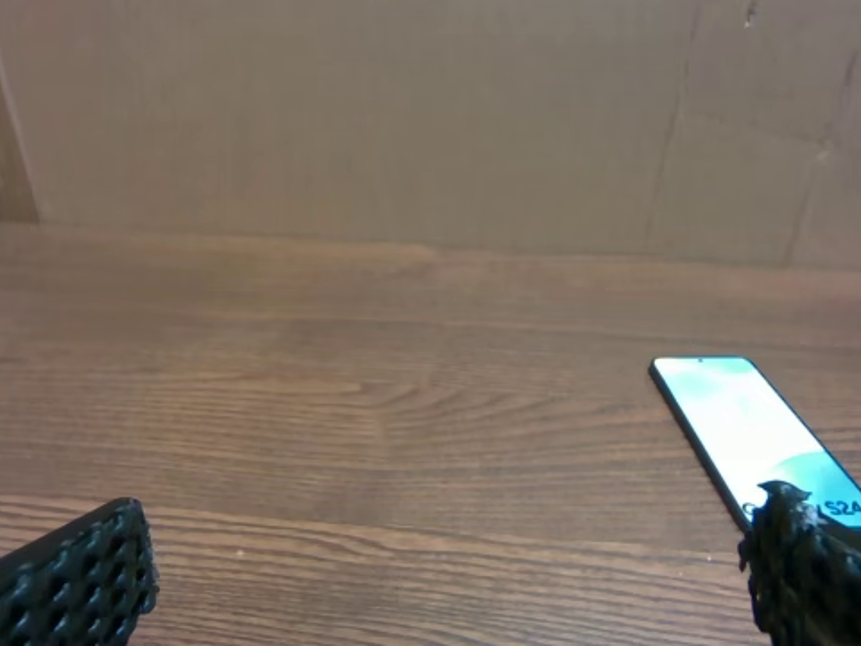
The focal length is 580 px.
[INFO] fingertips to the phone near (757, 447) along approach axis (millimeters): 205
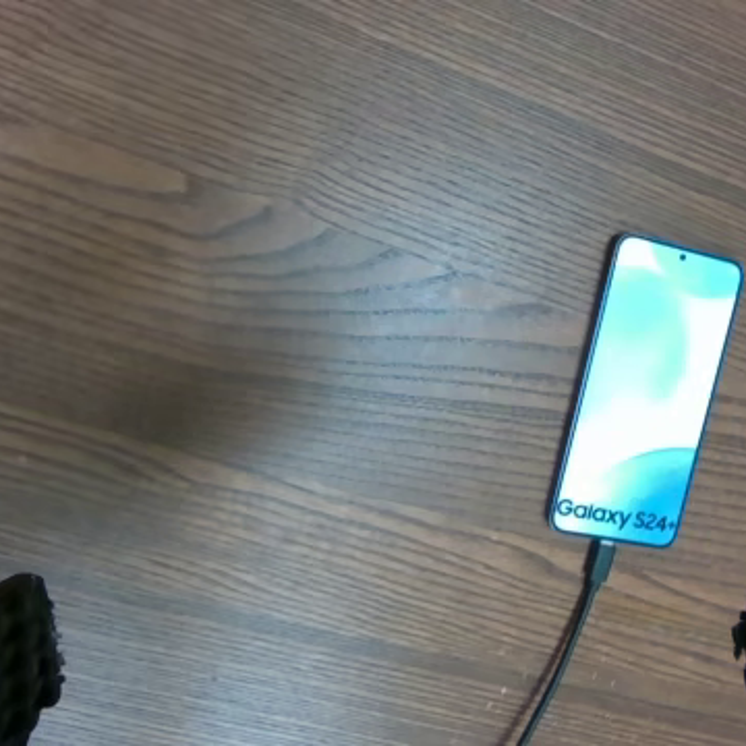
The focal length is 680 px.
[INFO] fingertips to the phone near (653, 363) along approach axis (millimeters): 241
